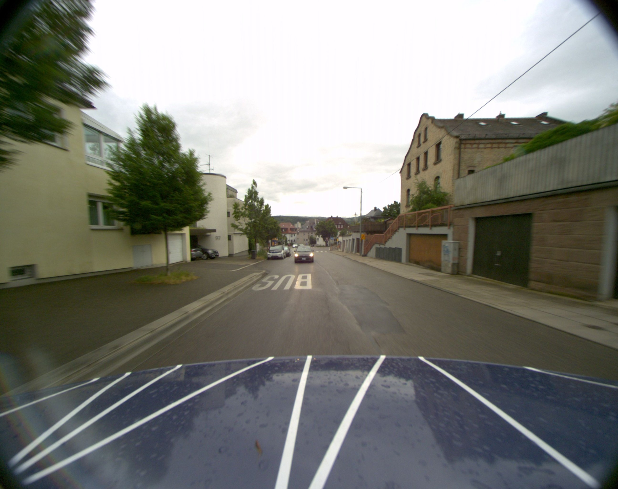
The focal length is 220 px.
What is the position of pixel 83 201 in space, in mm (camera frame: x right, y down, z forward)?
(-9235, -1843, 8845)

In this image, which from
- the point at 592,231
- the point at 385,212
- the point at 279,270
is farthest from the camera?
the point at 385,212

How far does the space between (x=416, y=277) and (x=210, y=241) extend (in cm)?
2007

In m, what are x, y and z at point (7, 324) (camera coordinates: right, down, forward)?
(-6.19, 1.59, 4.44)

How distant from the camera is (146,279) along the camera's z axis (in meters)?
8.83

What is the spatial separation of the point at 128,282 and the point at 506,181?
1488 cm

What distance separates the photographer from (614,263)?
488 cm

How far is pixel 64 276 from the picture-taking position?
8.18 meters

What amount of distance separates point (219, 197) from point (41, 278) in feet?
54.6

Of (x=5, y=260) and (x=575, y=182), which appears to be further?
(x=5, y=260)

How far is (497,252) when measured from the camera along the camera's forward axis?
26.1 feet

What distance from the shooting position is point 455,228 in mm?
9905

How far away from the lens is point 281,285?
919 centimetres

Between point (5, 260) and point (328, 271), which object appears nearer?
point (5, 260)

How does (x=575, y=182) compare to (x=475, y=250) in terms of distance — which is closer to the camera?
(x=575, y=182)

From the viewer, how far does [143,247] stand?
12083 millimetres

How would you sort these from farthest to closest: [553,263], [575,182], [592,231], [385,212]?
[385,212] → [553,263] → [575,182] → [592,231]

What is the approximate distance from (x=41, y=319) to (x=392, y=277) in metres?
11.5

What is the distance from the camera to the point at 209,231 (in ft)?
66.3

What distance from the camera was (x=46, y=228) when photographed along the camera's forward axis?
25.0ft

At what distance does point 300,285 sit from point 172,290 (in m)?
4.69

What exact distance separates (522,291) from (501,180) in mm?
3783

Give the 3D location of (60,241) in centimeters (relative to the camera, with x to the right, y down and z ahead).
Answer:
(-927, -20, 806)
